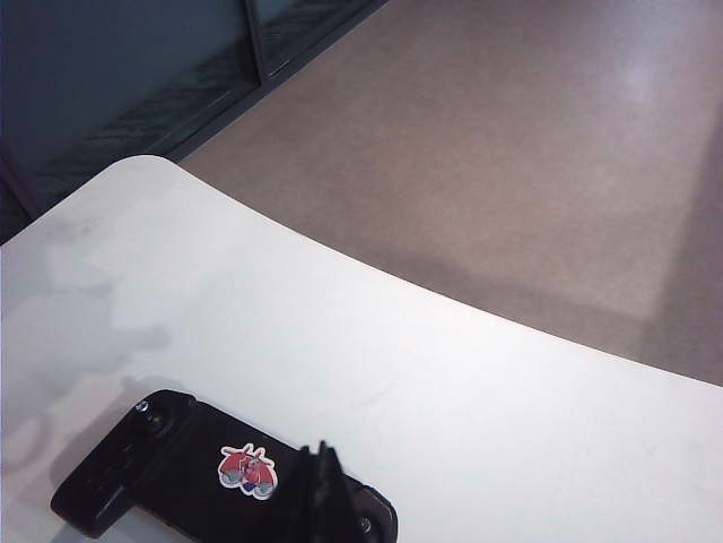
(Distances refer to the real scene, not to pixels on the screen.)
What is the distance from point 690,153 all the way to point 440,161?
2.891 ft

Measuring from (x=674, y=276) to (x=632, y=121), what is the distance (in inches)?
29.75

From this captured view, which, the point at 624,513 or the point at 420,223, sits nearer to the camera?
the point at 624,513

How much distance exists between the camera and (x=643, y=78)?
2.127m

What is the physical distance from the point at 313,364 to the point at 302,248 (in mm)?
135

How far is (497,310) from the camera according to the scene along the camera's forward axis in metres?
1.406

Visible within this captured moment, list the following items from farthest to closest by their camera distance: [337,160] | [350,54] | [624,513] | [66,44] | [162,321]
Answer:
[350,54] → [337,160] → [66,44] → [162,321] → [624,513]

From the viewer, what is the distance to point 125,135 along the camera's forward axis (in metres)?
1.675

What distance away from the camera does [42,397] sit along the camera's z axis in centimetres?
42.3

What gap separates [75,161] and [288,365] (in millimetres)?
1441

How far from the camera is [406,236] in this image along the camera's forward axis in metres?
1.592

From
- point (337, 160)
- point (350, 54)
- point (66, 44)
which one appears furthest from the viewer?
point (350, 54)

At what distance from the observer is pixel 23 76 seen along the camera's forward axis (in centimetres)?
132.5

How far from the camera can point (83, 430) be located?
40.6cm

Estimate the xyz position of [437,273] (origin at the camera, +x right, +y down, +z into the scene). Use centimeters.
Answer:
(20.4, 1.0, 149.7)

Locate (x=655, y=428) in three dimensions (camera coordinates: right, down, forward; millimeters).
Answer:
(223, 122, 400)

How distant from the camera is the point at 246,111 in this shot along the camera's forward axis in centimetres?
204.1

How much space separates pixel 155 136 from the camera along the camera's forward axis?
1.778m

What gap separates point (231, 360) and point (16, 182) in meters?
1.330

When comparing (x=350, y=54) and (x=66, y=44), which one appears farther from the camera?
(x=350, y=54)

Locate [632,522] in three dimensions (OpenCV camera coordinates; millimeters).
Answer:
(183, 175, 358)

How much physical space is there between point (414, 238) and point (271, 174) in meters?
0.572
